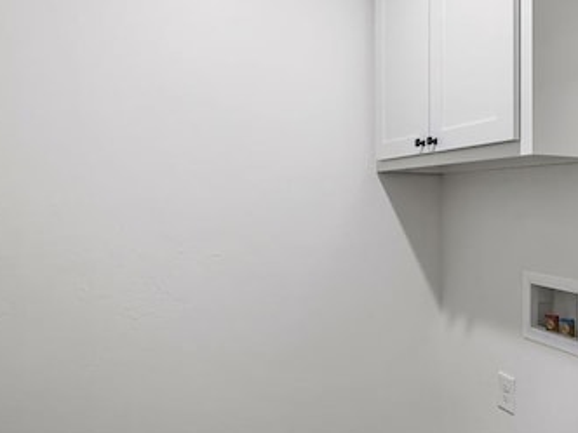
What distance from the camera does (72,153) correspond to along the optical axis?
1.45 metres

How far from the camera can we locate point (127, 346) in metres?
1.51

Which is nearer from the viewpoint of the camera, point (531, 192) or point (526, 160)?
point (526, 160)

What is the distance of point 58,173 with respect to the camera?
57.0 inches

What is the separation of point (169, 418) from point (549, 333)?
1189 millimetres

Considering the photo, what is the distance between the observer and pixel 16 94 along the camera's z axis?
55.7 inches

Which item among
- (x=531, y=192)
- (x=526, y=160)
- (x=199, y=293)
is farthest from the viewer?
(x=199, y=293)

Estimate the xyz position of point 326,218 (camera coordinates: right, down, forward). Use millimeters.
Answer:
(146, 4, 1655)

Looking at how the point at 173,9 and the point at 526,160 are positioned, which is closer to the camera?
the point at 526,160

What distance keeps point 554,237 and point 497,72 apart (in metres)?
0.54

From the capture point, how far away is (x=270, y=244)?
1611mm

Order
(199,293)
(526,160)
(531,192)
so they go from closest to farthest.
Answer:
(526,160)
(531,192)
(199,293)

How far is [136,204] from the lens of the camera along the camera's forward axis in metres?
1.50

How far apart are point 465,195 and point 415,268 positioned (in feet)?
1.16

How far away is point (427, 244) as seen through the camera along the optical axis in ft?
5.83

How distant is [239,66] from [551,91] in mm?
980

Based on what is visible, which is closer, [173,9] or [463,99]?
[463,99]

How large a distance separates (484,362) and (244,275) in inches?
35.3

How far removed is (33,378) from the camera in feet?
4.78

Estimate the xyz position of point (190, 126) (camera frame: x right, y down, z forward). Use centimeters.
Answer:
(-28, -28, 153)

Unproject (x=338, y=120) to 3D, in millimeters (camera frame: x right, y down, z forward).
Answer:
(190, -349, 1661)

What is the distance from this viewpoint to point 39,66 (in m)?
1.42

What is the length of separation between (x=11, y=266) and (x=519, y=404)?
1.54m
